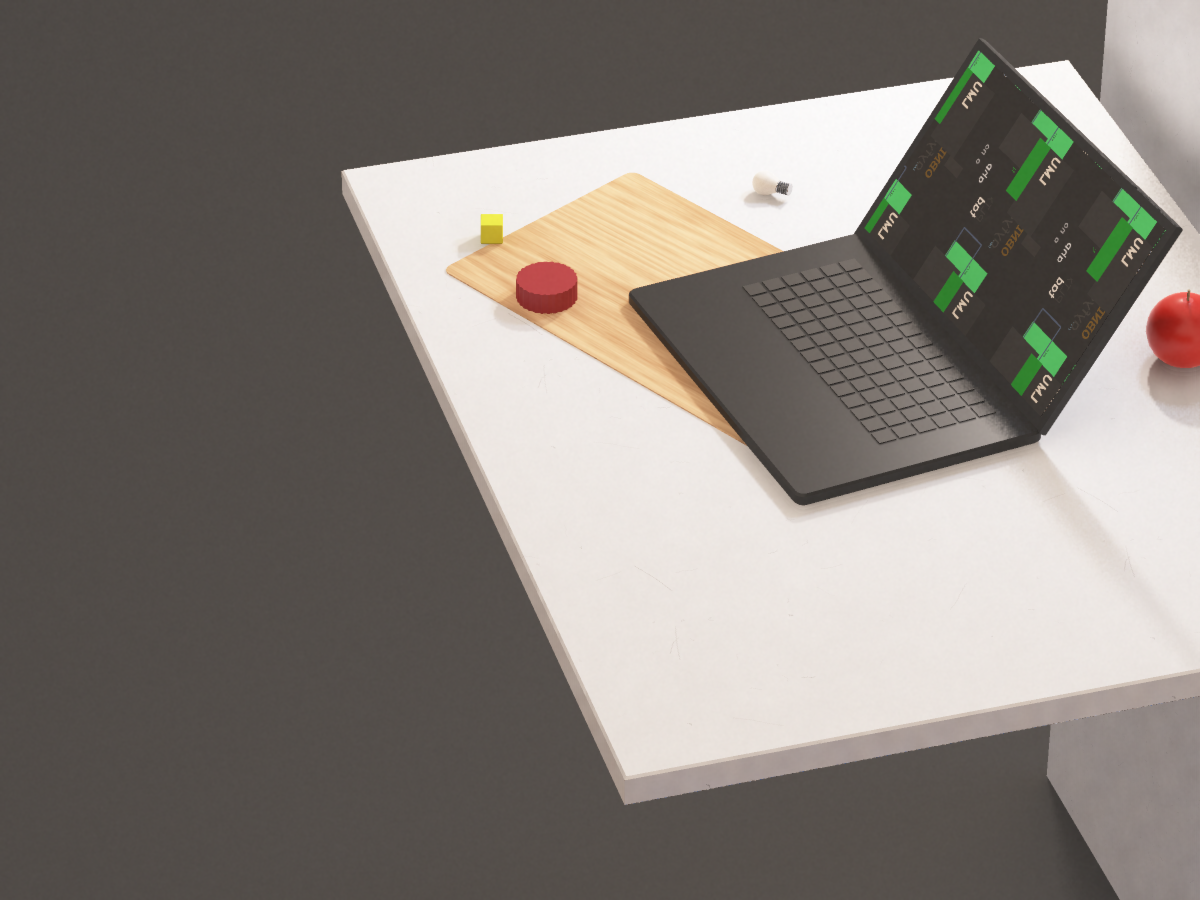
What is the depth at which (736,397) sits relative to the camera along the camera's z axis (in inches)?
145.09

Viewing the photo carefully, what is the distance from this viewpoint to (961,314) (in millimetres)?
3758

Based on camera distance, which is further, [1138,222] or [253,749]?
[253,749]

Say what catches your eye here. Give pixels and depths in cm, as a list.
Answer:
- cap [546, 287]: 381.0 cm
- block [491, 228]: 389.4 cm

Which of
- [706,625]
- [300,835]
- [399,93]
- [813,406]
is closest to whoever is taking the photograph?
[706,625]

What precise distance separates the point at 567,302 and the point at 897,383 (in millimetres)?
313

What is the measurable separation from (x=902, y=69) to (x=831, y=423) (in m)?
2.373

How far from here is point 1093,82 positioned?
19.471ft

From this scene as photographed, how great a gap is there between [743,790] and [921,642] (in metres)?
1.295

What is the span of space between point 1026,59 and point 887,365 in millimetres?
2335

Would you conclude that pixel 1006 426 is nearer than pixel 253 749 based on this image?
Yes

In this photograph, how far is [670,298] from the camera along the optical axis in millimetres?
3810

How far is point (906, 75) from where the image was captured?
5.950 meters

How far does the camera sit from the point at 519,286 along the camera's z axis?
150.05 inches

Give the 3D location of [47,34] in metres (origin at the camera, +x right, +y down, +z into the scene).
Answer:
(-0.772, -0.580, 6.039)

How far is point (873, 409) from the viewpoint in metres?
3.671

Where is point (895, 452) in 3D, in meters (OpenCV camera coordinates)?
(0.247, 0.002, 3.620)

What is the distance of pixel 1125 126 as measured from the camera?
13.694 ft
